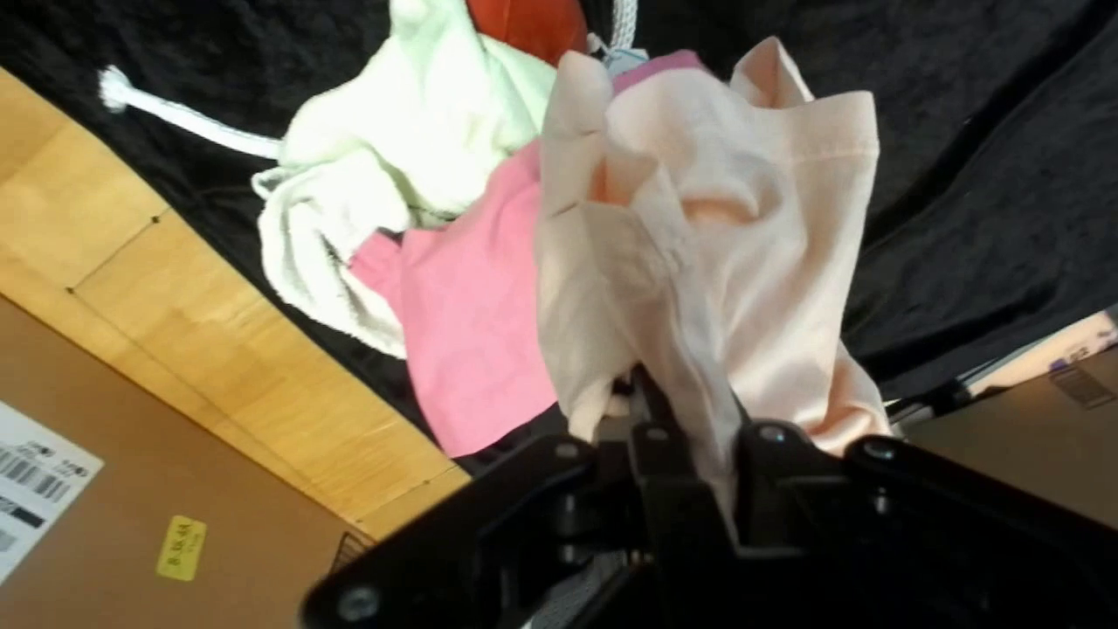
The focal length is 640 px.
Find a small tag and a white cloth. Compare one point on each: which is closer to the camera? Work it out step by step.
Small tag: at (180, 553), depth ~ 47.2 cm
White cloth: at (397, 141), depth ~ 35.6 cm
Depths: 35.6 < 47.2
Closer: white cloth
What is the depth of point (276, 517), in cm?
55.6
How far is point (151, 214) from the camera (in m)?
0.461
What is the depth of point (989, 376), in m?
0.566
